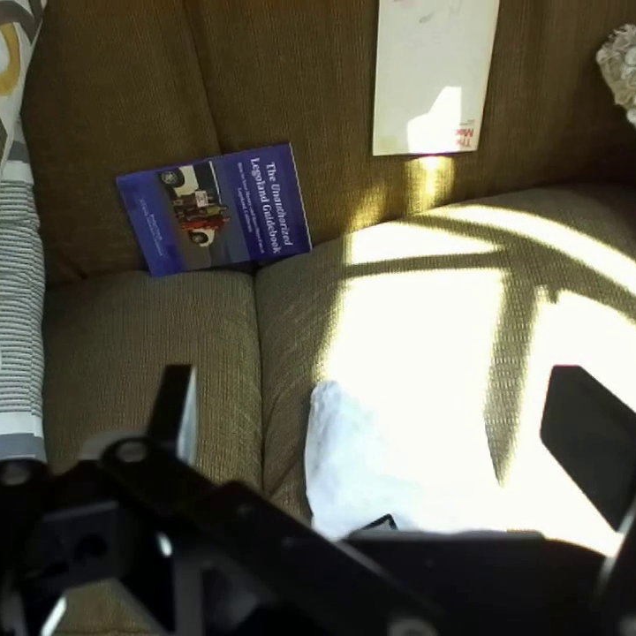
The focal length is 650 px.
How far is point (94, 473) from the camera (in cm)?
11.4
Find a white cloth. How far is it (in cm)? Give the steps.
Location: (397, 465)
Opposite edges: (304, 461), (489, 451)
Size in the image = sqrt((489 - 304)^2 + (461 - 451)^2) = 185 px
Real size ≈ 17.9 cm
Depth = focal length * real size / size in the image = 650 * 17.9 / 185 = 62.9 cm
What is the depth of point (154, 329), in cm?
82.3
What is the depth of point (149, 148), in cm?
80.0
